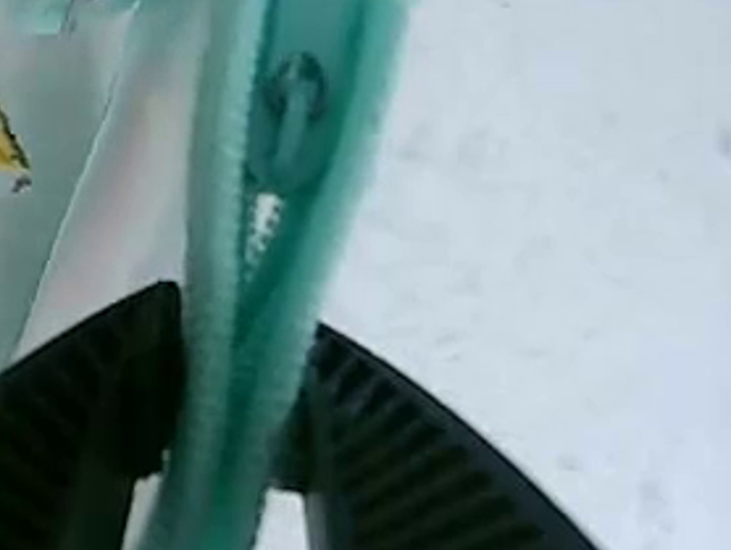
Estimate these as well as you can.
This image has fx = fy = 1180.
Prompt: Which is nearer to us in this shot, the point at (403, 285) or the point at (653, 330)?
Options: the point at (653, 330) | the point at (403, 285)
Response: the point at (403, 285)

Prompt: Which is nearer to us in this shot, the point at (635, 9) or the point at (369, 380)?
Options: the point at (369, 380) | the point at (635, 9)
Response: the point at (369, 380)

Prompt: Which is nearer to us in this shot, the point at (443, 253) or the point at (658, 382)?
Options: the point at (658, 382) | the point at (443, 253)
Response: the point at (443, 253)

Prompt: Could you tell me how far apart the point at (443, 253) and the point at (635, 9) really are?
Options: 12 centimeters | 54 centimeters | 26 centimeters | 114 centimeters
Response: 12 centimeters

Prompt: Tell me the distance from the viewpoint to the point at (211, 477).
Options: 50 centimeters | 25 centimeters | 12 centimeters
Response: 12 centimeters

Prompt: Distance between the point at (369, 380) and the point at (653, 330) please
Options: 35 centimeters | 59 centimeters
Response: 35 centimeters

Prompt: Kindly provide the distance between the point at (211, 477) and the point at (658, 382).
Options: 36 centimeters | 25 centimeters
Response: 36 centimeters

